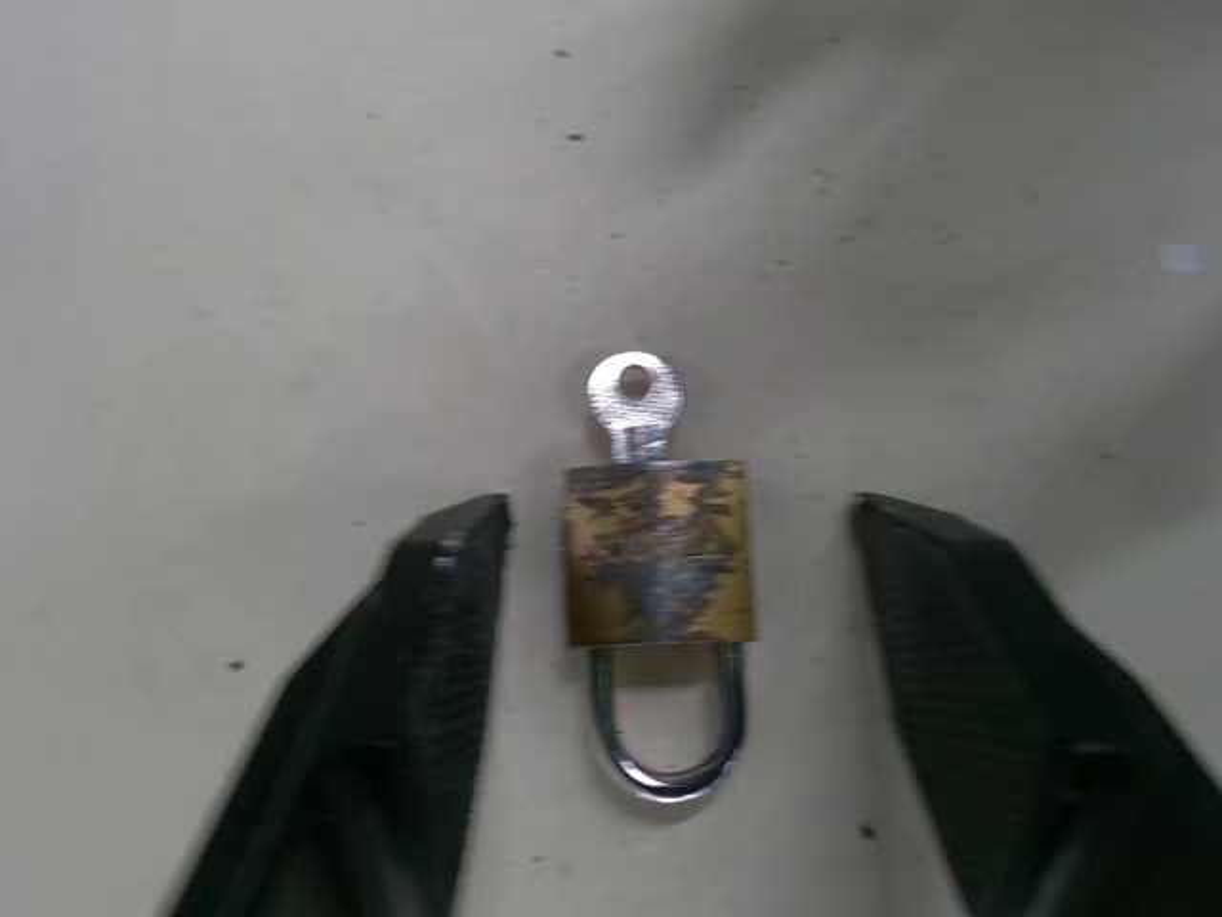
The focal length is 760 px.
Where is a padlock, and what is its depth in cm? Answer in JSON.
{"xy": [655, 526], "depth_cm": 9.8}
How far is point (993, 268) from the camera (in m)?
0.102
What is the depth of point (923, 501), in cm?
9.6
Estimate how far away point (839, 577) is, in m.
0.095
